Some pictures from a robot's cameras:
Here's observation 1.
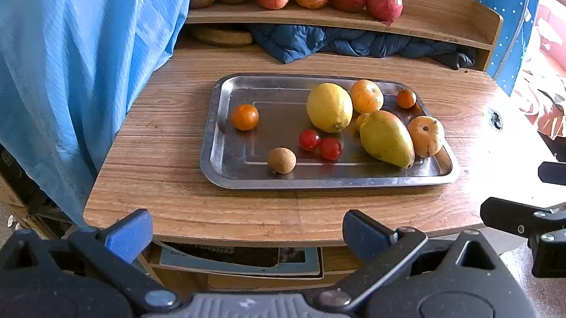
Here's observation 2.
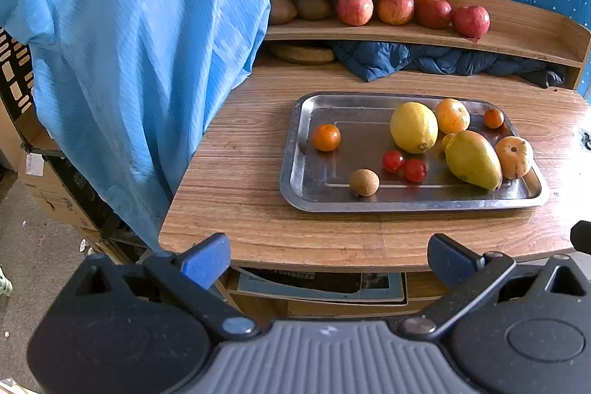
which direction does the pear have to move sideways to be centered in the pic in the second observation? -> left
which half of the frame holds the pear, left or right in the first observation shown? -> right
